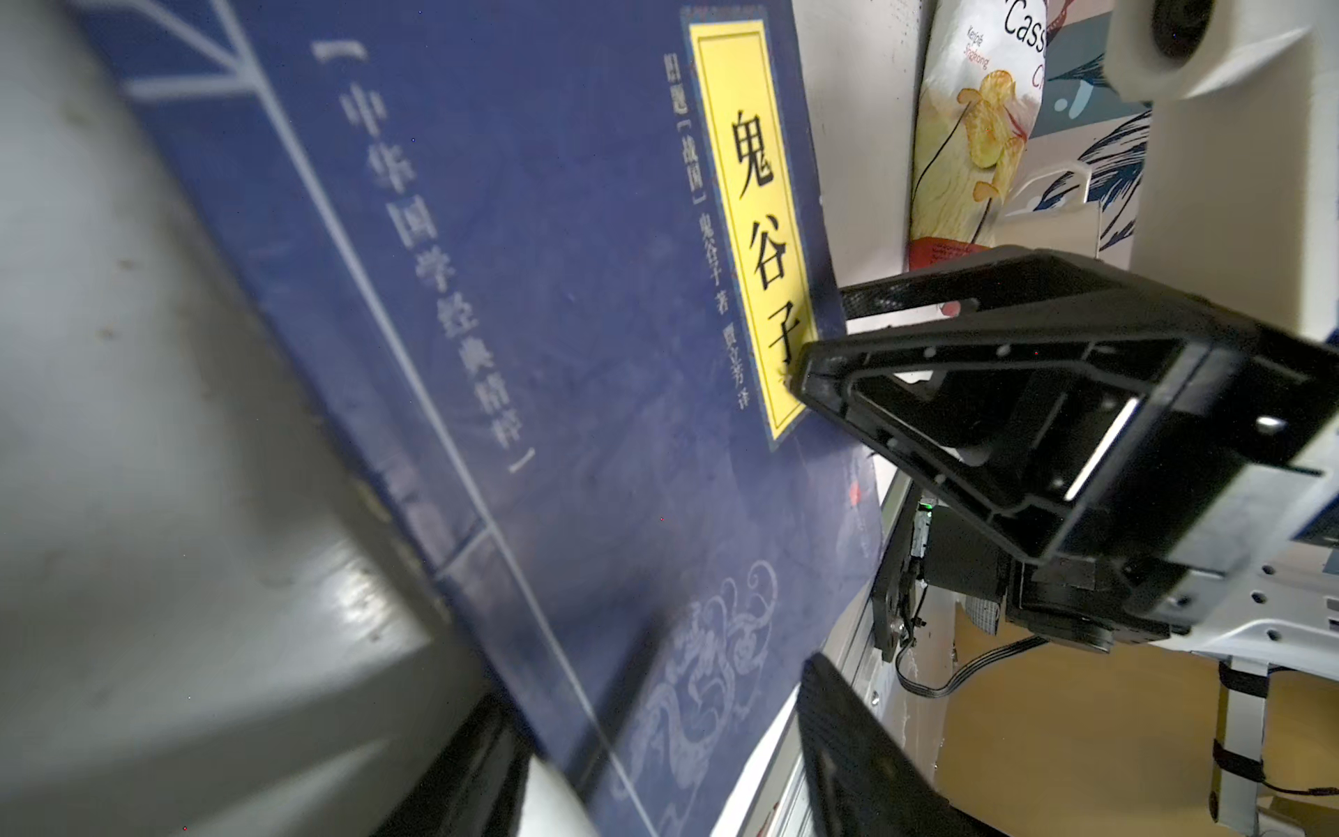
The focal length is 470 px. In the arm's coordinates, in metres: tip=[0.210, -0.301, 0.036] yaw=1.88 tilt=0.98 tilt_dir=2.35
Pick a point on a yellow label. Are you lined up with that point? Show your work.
Yellow label: at (732, 59)
Spot straight below the gripper: (650, 674)
Offset right in the picture: about 0.024 m
Offset up in the picture: about 0.120 m
Picture right, in the arm's axes = (cos(yaw), sin(yaw)) = (cos(1.88), sin(1.88)) = (-0.304, 0.953)
Picture up, in the arm's axes = (-sin(yaw), cos(yaw)) = (-0.953, -0.304)
Move = offset right * picture right + offset up * picture up = 0.024 * (-0.304, 0.953) + 0.120 * (-0.953, -0.304) = (-0.122, -0.014) m
New position = tip + move = (0.210, -0.301) + (-0.122, -0.014) = (0.088, -0.315) m
Distance to move = sqrt((-0.122)^2 + (-0.014)^2) = 0.123 m
Lined up (within 0.02 m)? 0.123 >= 0.02, so no
